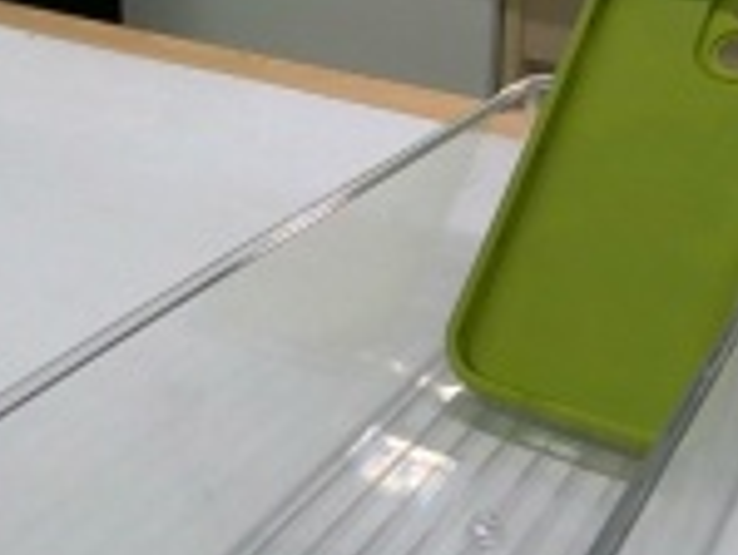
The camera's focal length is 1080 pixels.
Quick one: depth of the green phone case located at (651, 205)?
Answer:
Approximately 30.5 cm
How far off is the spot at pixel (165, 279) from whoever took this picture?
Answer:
Approximately 36.7 cm
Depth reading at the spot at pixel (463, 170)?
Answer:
Approximately 31.0 cm
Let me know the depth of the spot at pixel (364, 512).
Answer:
Approximately 26.4 cm
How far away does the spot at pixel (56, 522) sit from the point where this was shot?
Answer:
Approximately 20.3 cm
